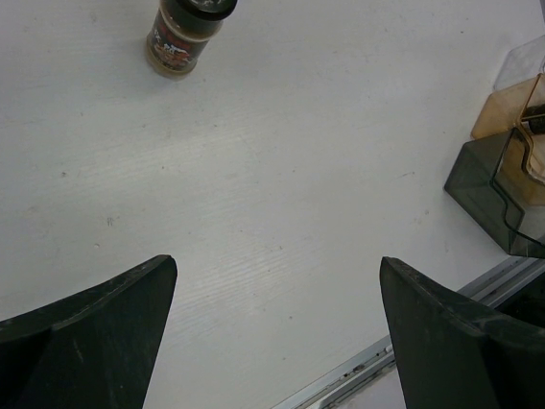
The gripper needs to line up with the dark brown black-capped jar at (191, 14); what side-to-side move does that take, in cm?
5.1 left
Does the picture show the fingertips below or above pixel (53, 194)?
below
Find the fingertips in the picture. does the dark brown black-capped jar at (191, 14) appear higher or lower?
higher
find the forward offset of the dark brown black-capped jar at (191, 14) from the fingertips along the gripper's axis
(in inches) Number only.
5.6
